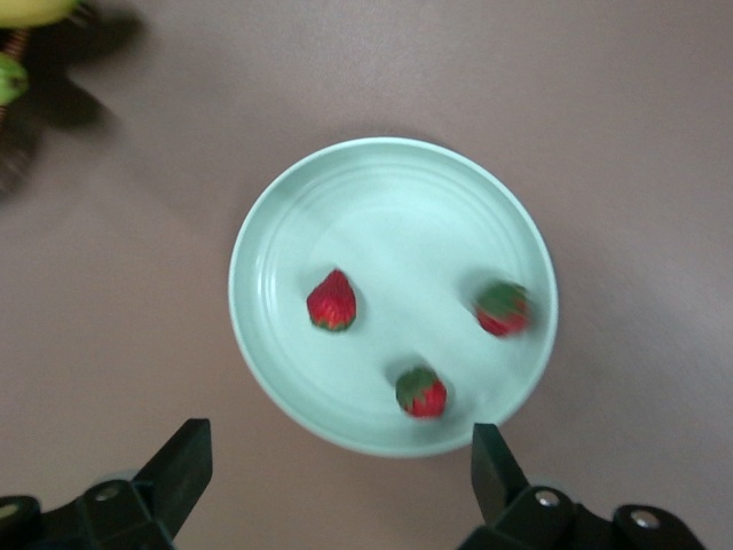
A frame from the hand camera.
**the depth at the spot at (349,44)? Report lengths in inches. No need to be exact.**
10 in

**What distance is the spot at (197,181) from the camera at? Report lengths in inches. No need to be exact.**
12 in

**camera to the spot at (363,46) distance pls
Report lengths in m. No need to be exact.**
0.26 m

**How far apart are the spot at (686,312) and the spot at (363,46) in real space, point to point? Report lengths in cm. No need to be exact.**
25 cm

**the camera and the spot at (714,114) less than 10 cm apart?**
nope

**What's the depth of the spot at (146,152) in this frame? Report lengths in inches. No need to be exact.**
12 in

